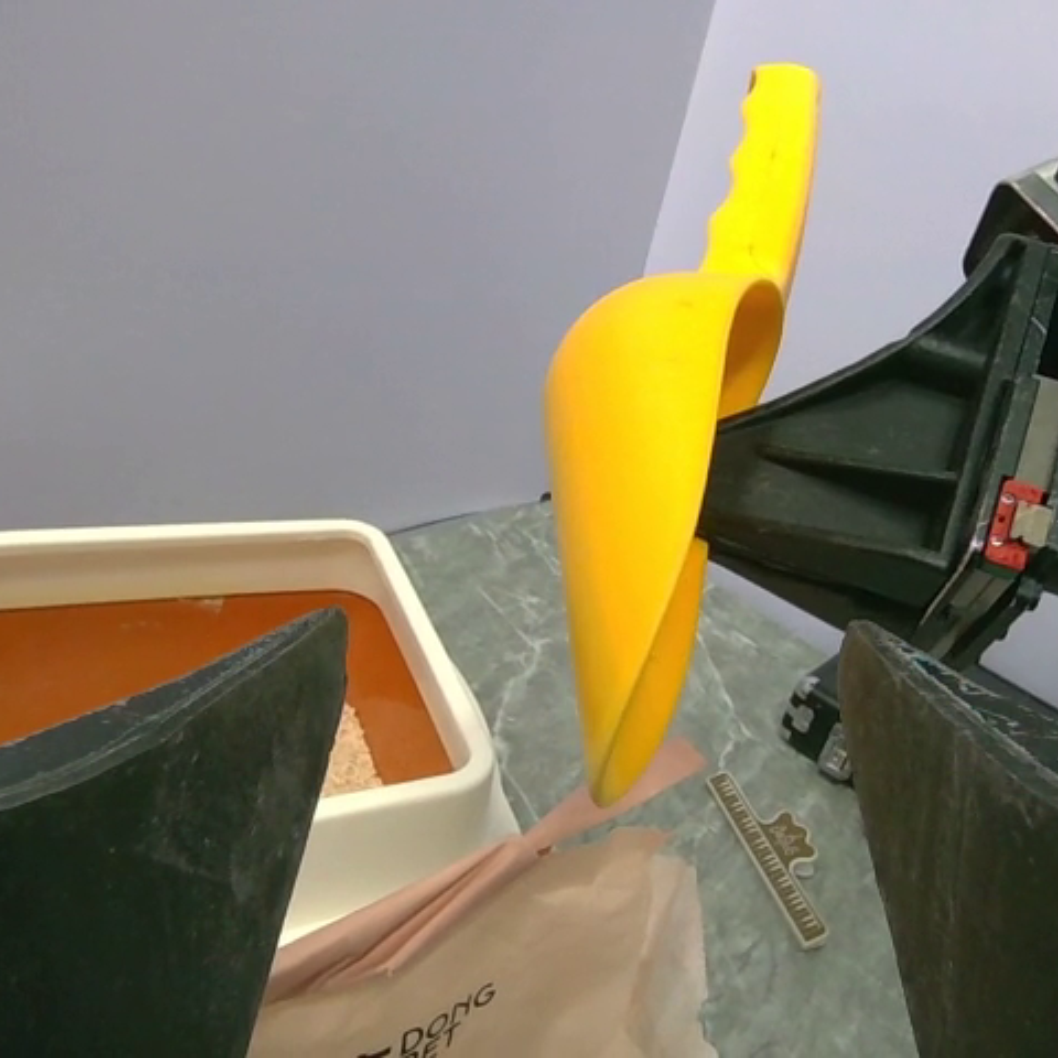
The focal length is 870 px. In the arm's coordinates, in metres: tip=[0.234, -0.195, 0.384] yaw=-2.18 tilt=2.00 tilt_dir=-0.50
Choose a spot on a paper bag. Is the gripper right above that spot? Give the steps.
Paper bag: at (532, 948)
Going straight down, the gripper lands at: (591, 637)
Offset right in the image ≈ 0.009 m, ignoring height (the point only appears left of the landing spot because of the viewpoint)
Offset up in the image ≈ 0.039 m, ignoring height (the point only appears below the landing spot because of the viewpoint)
Image right, in the arm's axes = (cos(yaw), sin(yaw)) = (cos(-2.18), sin(-2.18)) = (-0.572, -0.820)
Image up, in the arm's axes = (-sin(yaw), cos(yaw)) = (0.820, -0.572)
Move = offset right × image right + offset up × image up = 0.009 × (-0.572, -0.820) + 0.039 × (0.820, -0.572) = (0.027, -0.030) m
Goal = tip + move = (0.234, -0.195) + (0.027, -0.030) = (0.261, -0.225) m
Length of the move = √(0.027² + (-0.030)²) = 0.040 m
Lined up (within 0.02 m)? 0.040 ≥ 0.02, so no
